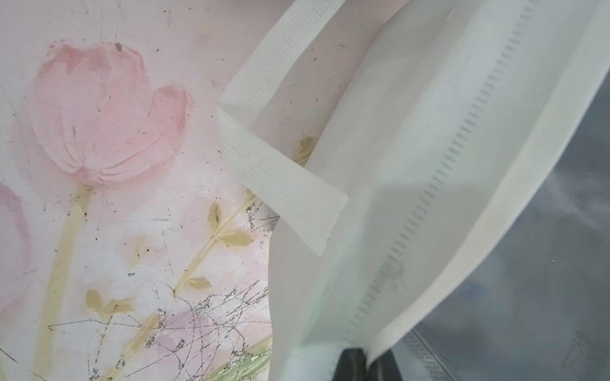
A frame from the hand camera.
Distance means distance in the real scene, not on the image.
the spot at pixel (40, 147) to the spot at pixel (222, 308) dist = 0.19 metres
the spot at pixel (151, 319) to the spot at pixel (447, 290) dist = 0.33 metres
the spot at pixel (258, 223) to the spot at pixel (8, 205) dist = 0.19 metres
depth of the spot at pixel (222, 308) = 0.37 metres
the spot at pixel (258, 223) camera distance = 0.36 metres
